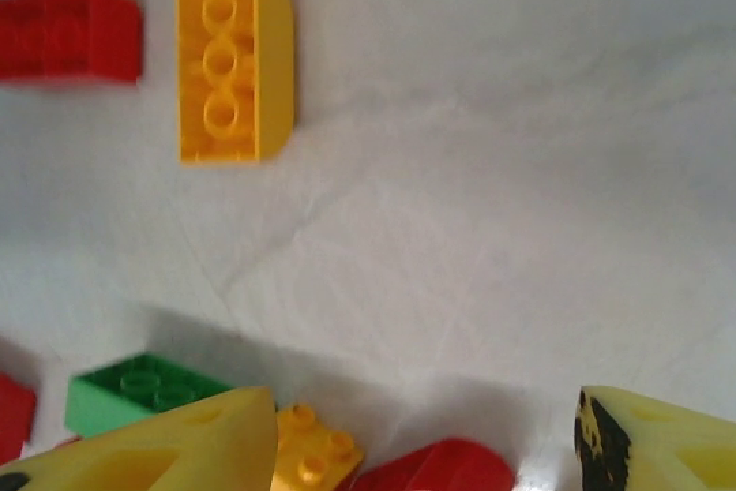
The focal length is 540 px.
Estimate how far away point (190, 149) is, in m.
0.171
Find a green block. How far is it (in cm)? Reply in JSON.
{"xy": [120, 394], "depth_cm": 18.1}
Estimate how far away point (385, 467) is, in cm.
17.3
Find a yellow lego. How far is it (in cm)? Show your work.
Pixel: (236, 64)
Edge pixels: (179, 56), (292, 55)
Size in the image = √((292 - 179)² + (56 - 55)²) = 113 px
Real size ≈ 3.6 cm
Distance = focal length × real size / size in the image = 540 × 3.6 / 113 = 17.2 cm
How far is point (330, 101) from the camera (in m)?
0.178
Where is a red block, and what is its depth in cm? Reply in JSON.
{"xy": [70, 34], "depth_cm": 19.0}
